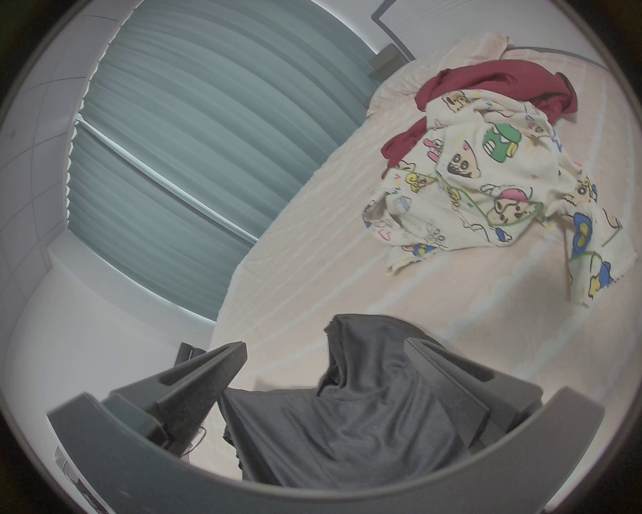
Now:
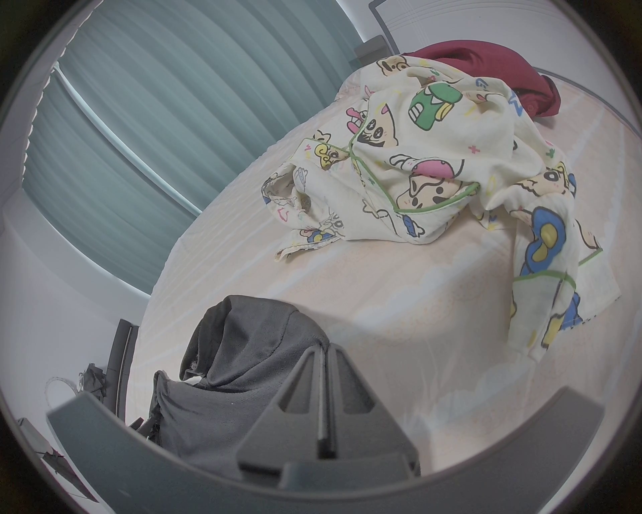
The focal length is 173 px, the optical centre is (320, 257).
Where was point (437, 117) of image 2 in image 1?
[508, 154]
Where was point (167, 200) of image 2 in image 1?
[222, 231]
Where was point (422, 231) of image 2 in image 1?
[510, 237]
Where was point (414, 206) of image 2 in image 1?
[502, 220]
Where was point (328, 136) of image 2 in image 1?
[413, 165]
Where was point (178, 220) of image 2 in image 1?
[233, 248]
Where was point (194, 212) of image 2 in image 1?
[250, 239]
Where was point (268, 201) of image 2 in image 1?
[368, 224]
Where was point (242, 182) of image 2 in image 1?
[301, 207]
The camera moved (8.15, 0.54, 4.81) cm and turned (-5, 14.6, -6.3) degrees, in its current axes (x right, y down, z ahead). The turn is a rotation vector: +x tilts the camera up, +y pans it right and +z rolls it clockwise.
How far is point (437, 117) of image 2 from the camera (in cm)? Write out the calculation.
Match in image 1: (508, 154)
Lens distortion: too large to triangulate
Estimated depth ≈ 8.5 cm
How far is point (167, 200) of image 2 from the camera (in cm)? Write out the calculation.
Match in image 1: (222, 231)
Lens distortion: too large to triangulate
Estimated depth ≈ 109.9 cm
